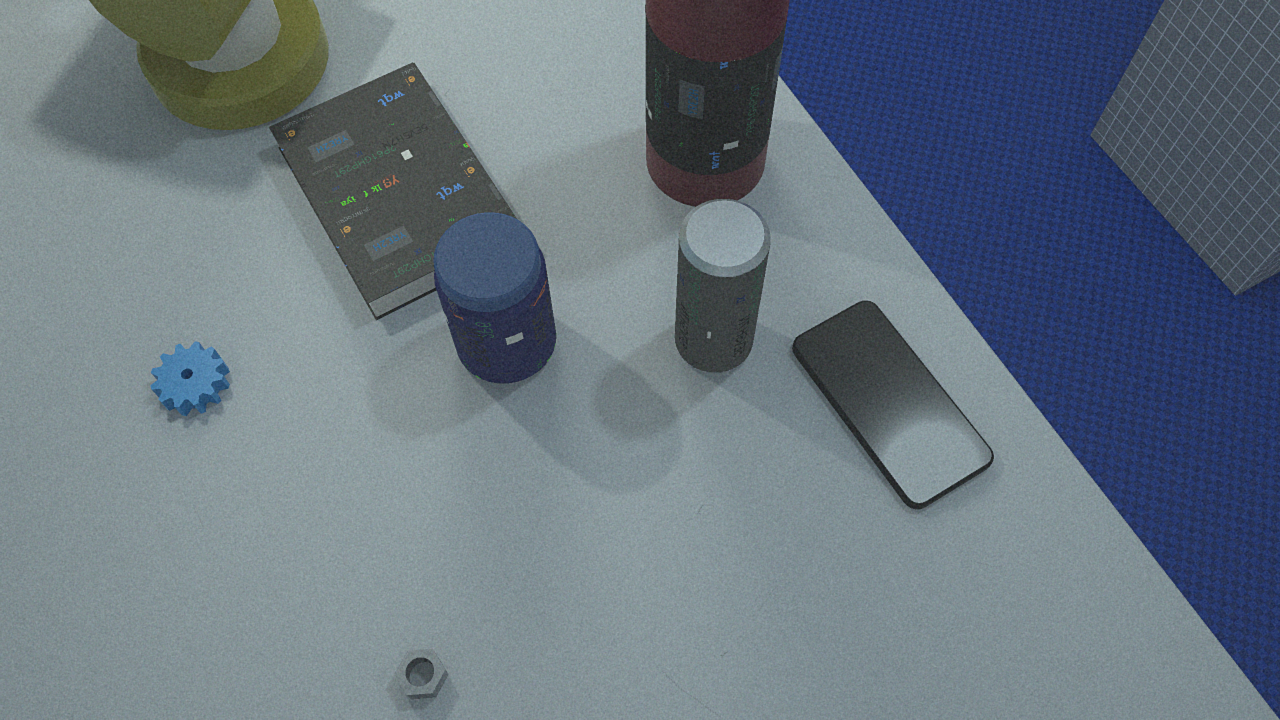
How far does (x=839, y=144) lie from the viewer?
1.972 meters

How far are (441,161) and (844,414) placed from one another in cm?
33.4

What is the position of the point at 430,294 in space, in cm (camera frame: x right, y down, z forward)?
(-14.5, -4.5, 80.6)

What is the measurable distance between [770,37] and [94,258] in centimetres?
49.5

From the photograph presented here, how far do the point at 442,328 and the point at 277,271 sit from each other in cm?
12.8

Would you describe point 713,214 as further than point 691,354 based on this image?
No

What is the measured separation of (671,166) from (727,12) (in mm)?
162

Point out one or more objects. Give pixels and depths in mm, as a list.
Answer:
- nut (411, 663): 683 mm
- jar (495, 297): 676 mm

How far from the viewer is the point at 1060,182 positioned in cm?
193.4

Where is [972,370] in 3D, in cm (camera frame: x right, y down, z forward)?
(22.2, 0.7, 77.6)

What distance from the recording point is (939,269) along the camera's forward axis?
1861 mm

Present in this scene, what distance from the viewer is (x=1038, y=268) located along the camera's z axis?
6.103 feet

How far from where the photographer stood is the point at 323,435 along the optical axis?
759 millimetres

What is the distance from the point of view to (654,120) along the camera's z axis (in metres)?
0.782

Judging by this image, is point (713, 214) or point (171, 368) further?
point (171, 368)

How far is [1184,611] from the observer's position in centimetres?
70.3

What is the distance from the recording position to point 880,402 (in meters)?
0.757
